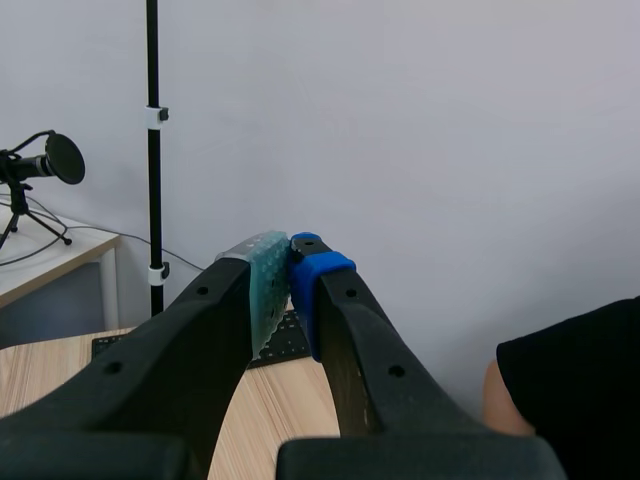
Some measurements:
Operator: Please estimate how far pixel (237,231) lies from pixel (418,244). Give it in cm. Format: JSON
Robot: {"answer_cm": 38.2}
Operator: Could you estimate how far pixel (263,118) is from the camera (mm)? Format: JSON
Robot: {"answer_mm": 748}
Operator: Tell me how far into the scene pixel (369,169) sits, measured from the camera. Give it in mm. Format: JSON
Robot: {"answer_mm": 736}
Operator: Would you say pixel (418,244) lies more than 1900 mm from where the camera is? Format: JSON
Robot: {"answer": false}
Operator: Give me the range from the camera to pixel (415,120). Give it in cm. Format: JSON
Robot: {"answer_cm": 68.8}
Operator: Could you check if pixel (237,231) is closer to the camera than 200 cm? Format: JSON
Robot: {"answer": true}
